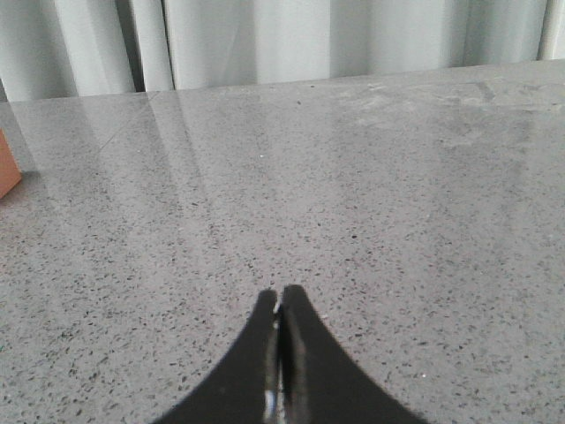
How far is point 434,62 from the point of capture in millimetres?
641

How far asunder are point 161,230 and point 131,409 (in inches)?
5.53

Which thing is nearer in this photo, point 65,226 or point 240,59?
point 65,226

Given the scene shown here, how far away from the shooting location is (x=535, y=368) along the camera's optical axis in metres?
0.18

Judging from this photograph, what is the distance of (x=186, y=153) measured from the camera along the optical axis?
1.410 feet

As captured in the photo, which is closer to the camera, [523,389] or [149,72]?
[523,389]

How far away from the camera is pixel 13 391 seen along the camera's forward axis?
0.630 ft

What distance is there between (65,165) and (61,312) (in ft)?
0.75

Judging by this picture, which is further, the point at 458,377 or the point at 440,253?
the point at 440,253

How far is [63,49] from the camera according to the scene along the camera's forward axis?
0.64 m

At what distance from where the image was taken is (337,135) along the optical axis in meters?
0.44

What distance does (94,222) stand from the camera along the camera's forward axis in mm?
320

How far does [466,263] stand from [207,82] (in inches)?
19.97

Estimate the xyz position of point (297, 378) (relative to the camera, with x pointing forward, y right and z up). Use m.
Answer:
(0.075, 0.003, -0.030)

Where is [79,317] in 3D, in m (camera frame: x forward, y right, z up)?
(0.231, -0.105, -0.061)

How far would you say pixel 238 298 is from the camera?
234mm

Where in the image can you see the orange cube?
[7, 169]

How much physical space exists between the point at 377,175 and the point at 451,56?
0.39 meters
